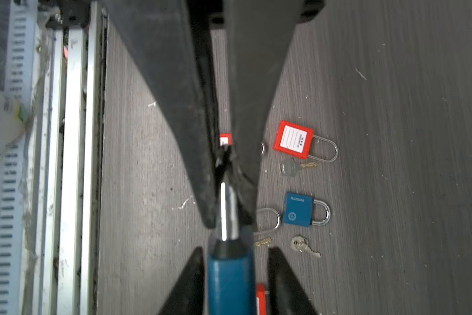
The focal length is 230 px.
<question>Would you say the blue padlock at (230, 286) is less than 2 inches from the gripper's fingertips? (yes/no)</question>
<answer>Yes.</answer>
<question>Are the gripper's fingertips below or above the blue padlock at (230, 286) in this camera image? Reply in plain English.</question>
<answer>In the camera image, the gripper's fingertips are above the blue padlock at (230, 286).</answer>
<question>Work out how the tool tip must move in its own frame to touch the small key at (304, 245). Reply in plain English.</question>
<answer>In the gripper's frame, the offset from the fingertips to the small key at (304, 245) is 0.089 meters to the right, 0.181 meters down and 0.144 meters forward.</answer>
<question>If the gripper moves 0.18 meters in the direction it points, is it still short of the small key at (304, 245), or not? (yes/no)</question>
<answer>No.</answer>
